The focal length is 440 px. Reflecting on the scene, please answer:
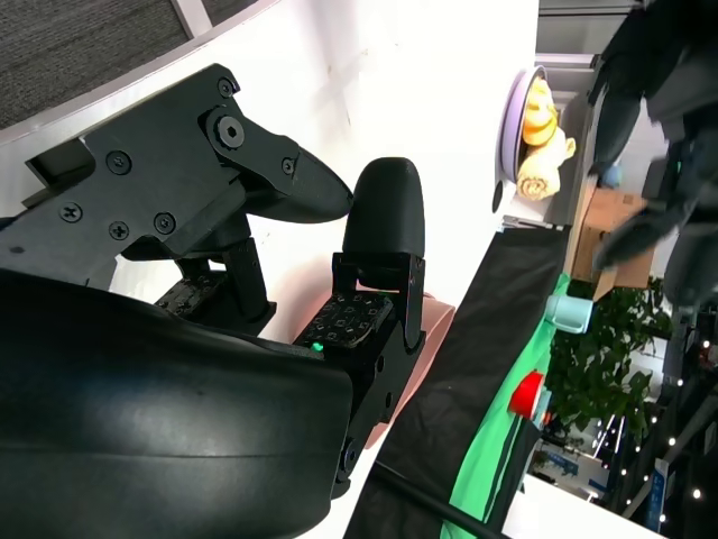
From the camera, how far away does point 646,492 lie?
17.541 feet

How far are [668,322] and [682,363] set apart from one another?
6.436ft

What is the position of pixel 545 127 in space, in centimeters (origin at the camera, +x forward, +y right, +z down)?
(68.8, 28.7, -22.7)

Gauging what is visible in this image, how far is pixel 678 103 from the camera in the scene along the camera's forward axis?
0.211 metres

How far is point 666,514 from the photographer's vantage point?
5.209 metres

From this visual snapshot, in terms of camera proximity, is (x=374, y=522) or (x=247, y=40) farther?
(x=374, y=522)

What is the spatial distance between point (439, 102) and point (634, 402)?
376.9 centimetres

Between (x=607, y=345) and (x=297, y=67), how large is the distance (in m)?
3.850

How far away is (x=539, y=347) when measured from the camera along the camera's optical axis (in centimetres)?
96.4

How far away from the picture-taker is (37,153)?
168mm

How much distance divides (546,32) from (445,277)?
1.485m

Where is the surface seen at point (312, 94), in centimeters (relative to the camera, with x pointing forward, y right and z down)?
(30.2, -3.4, -12.2)

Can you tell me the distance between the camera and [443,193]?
0.561 m

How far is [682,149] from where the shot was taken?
21.6cm

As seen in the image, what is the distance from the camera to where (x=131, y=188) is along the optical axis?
2.96 inches

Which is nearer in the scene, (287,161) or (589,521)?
(287,161)

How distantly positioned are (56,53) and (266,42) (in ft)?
2.326

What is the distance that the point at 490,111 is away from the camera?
0.621 meters

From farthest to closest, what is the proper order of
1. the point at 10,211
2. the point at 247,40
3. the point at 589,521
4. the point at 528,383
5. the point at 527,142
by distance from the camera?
the point at 589,521 → the point at 528,383 → the point at 527,142 → the point at 247,40 → the point at 10,211

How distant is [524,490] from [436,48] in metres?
1.831

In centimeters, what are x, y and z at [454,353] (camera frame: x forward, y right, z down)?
(90.6, 19.0, 16.4)

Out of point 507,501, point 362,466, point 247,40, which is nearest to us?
point 247,40

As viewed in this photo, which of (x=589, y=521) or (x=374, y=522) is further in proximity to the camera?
(x=589, y=521)
